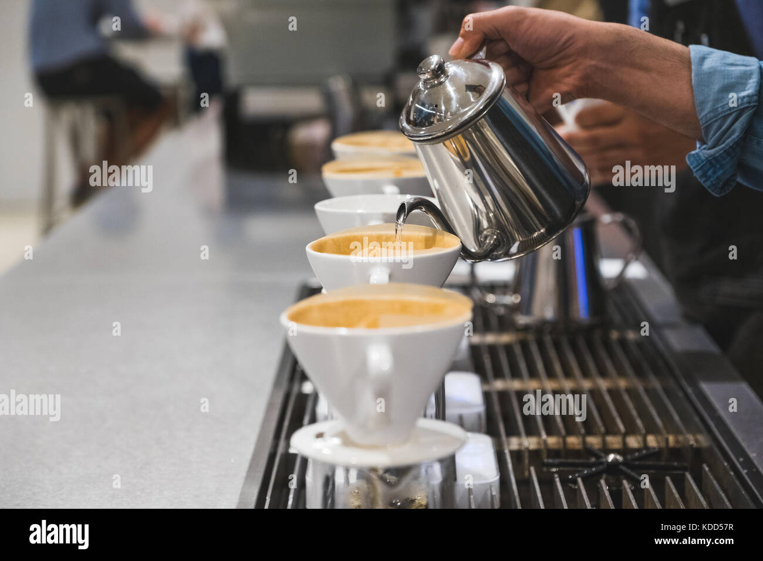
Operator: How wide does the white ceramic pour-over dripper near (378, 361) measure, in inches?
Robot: 3.9
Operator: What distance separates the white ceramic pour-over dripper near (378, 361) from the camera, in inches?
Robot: 28.9
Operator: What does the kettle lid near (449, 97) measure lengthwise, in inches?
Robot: 3.3
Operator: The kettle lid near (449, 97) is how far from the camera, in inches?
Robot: 36.8
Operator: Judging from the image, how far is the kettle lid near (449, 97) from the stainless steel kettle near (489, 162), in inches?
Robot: 2.2
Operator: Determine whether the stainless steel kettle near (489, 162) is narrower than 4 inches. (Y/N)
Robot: N
